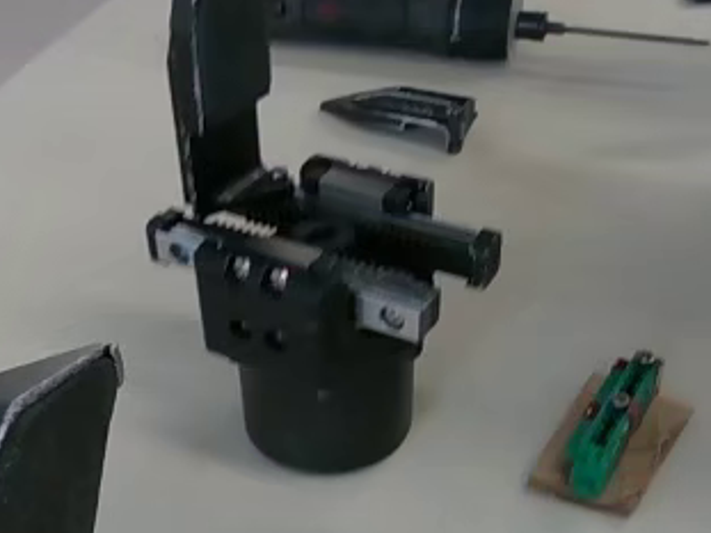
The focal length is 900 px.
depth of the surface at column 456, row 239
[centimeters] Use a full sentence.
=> The camera is separated from the surface at column 456, row 239 by 21.5 centimeters.
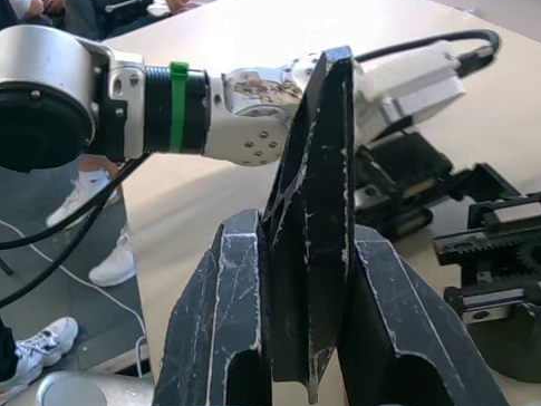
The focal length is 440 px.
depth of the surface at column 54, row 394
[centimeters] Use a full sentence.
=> The camera is separated from the surface at column 54, row 394 by 33.4 centimeters.
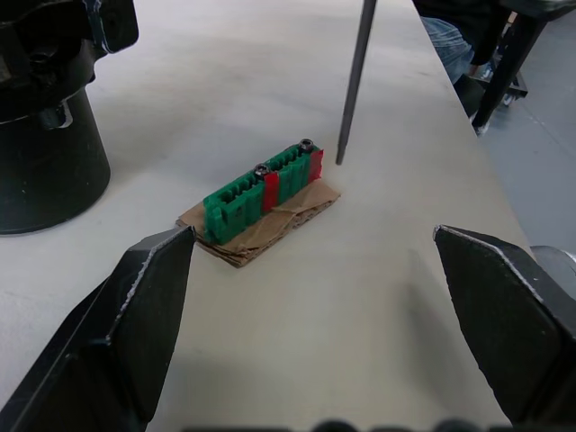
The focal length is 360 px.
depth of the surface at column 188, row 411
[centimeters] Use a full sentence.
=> The camera is separated from the surface at column 188, row 411 by 7.7 centimeters.
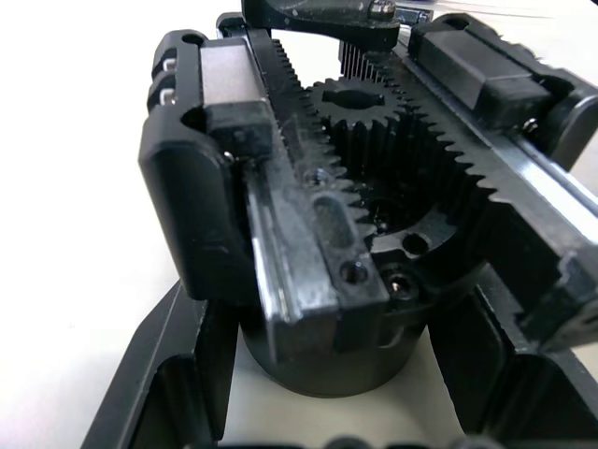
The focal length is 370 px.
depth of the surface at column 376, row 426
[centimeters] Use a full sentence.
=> The camera is separated from the surface at column 376, row 426 by 8.0 centimeters.
